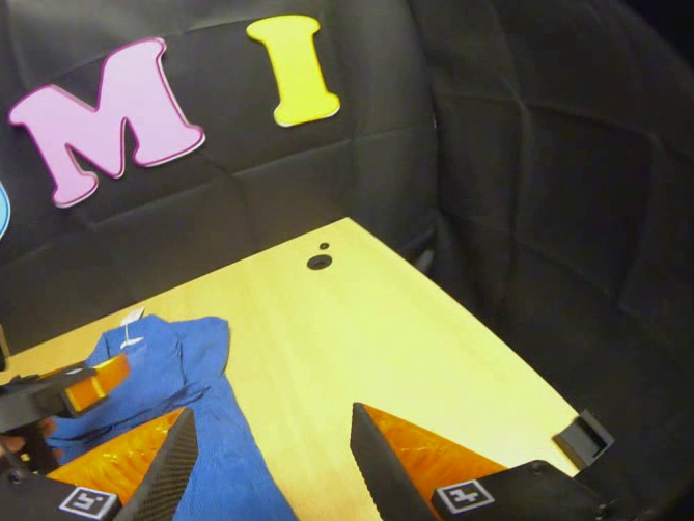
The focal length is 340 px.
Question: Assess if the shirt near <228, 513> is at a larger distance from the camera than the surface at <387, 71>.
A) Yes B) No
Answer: B

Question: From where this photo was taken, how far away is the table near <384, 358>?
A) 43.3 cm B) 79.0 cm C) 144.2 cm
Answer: A

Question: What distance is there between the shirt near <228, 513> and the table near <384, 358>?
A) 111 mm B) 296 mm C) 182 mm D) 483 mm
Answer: B

